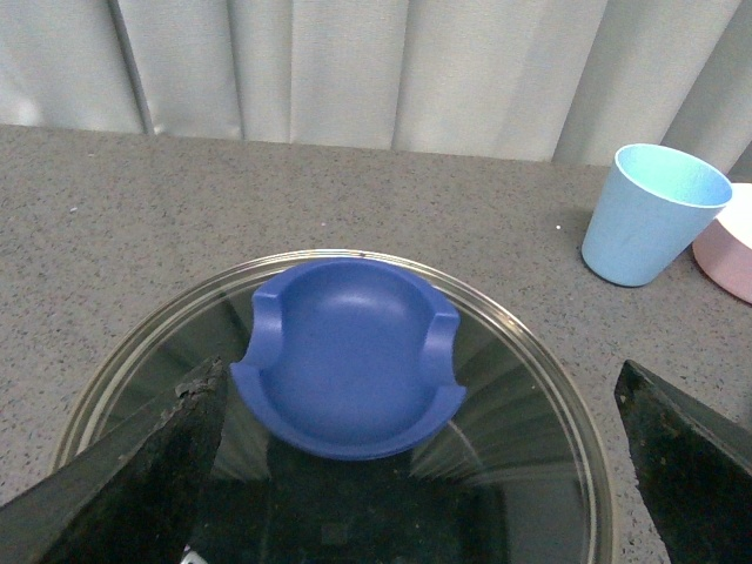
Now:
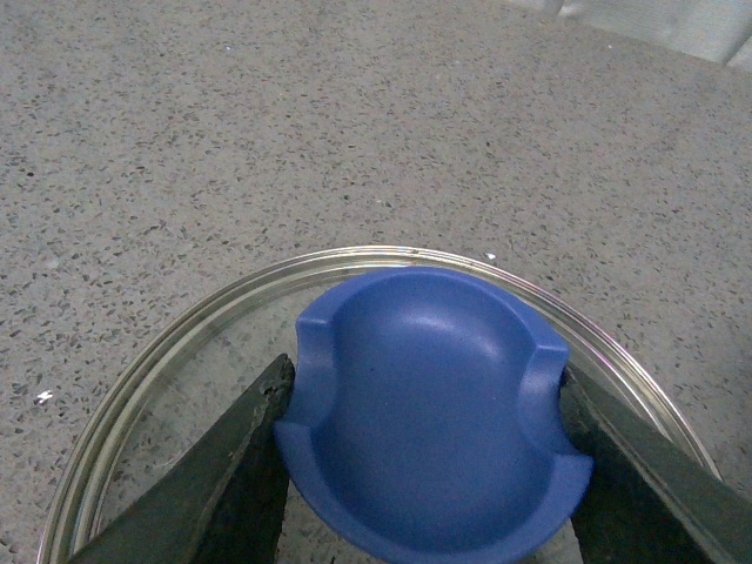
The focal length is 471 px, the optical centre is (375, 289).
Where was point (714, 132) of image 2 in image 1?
[252, 203]
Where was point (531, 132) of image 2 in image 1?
[84, 246]
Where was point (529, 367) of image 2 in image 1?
moved
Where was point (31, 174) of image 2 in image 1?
out of view
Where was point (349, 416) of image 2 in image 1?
moved
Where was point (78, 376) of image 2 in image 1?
out of view
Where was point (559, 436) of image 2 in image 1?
on the gripper
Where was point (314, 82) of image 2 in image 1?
out of view
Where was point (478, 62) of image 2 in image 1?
[58, 196]
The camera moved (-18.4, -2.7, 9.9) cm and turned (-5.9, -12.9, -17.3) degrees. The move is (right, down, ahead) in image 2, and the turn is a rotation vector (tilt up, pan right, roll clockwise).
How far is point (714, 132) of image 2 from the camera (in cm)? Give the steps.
Same point in image 1: (252, 203)
Lens distortion: small
With the camera's turn undone = (252, 203) rotated by (5.9, 12.9, 17.3) degrees = (396, 138)
Disparity in x = 396 − 714 = -318 px
Pixels from centre = 396 − 375 = 21 px
Depth = (focal length × move right − pixels from centre × move ahead) / disparity = (471 × (-18.4) − 21 × 9.9) / (-318) = (-8666.4 − 207.9) / (-318) = -8874.3 / (-318) = 27.9 cm
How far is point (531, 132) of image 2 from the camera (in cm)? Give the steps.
Same point in image 1: (84, 246)
Lens distortion: small
With the camera's turn undone = (84, 246) rotated by (5.9, 12.9, 17.3) degrees = (239, 140)
Disparity in x = 239 − 531 = -292 px
Pixels from centre = 239 − 375 = -136 px
Depth = (focal length × move right − pixels from centre × move ahead) / disparity = (471 × (-18.4) − (-136) × 9.9) / (-292) = (-8666.4 − (-1346.4)) / (-292) = -7320 / (-292) = 25.1 cm
